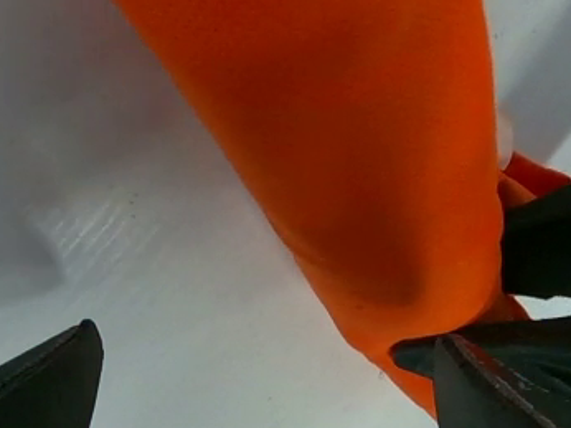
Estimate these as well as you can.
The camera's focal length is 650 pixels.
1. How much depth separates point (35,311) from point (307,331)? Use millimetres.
64 mm
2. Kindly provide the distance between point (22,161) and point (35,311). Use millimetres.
41 mm
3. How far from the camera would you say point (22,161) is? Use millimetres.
143 mm
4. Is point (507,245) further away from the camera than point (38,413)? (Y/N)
Y
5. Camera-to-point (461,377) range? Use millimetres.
124 mm
